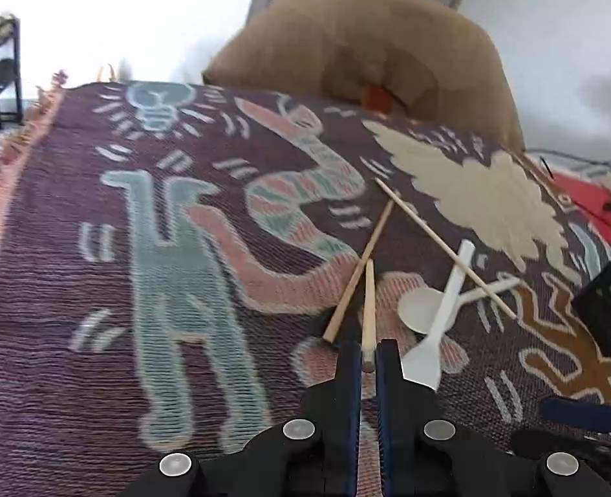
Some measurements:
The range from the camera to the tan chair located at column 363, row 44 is 61 centimetres.
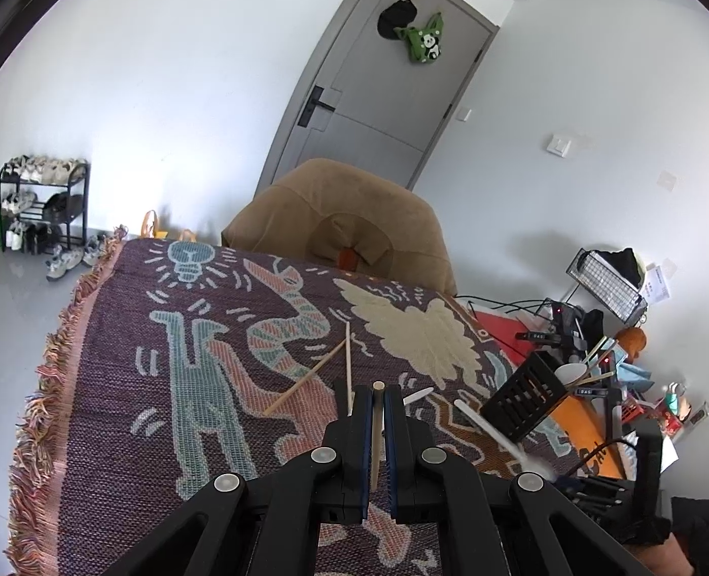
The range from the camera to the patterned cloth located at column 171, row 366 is 26 centimetres.
